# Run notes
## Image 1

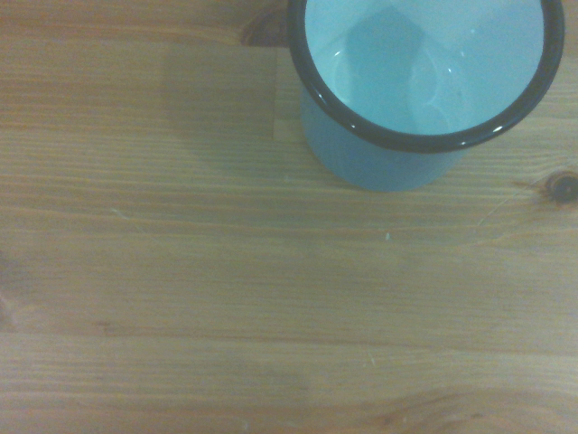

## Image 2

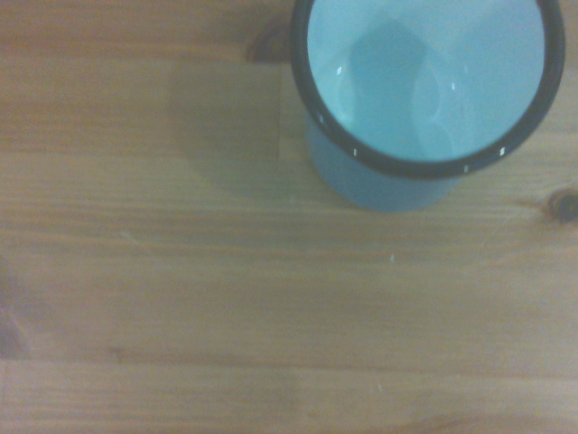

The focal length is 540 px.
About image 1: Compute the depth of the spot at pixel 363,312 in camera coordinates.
It's 9.5 inches away.

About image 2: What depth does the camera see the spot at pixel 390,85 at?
Looks like 10.3 inches.

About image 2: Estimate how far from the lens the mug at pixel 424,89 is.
Around 10.3 inches.

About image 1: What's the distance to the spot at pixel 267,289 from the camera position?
The camera is 9.6 inches from the spot at pixel 267,289.

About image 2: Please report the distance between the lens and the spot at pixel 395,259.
That's 9.9 inches.

